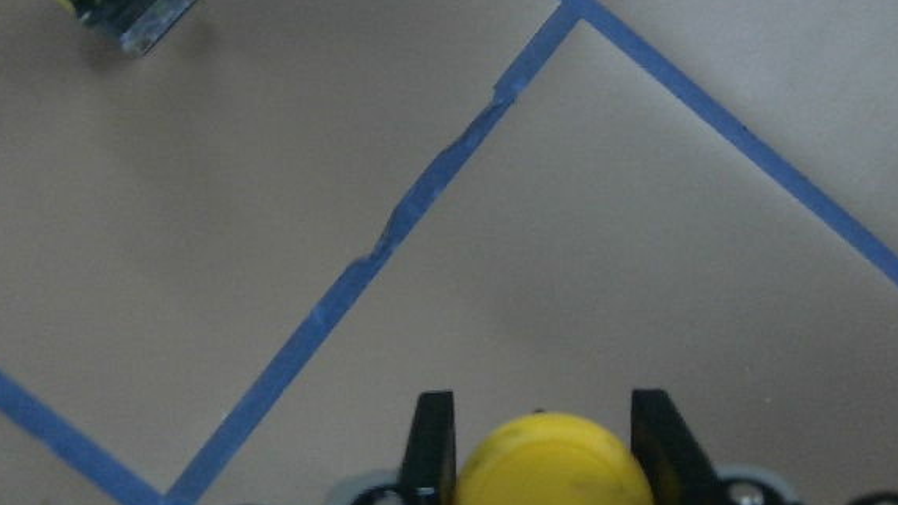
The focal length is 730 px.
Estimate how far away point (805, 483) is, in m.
0.287
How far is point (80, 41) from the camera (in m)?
0.257
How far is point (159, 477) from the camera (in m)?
0.244
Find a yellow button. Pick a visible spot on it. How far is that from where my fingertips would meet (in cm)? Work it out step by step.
Where the fingertips would meet: at (542, 440), depth: about 16.0 cm
Yellow button: at (552, 482), depth: about 13.3 cm
Ahead = object depth - fingertip depth = 13.3 - 16.0 = -2.7 cm
Right of the fingertips: about 0.0 cm
Down from the fingertips: about -0.2 cm
Distance = sqrt(ahead^2 + right^2 + down^2) = sqrt((-2.7)^2 + 0.0^2 + (-0.2)^2) = 2.7 cm
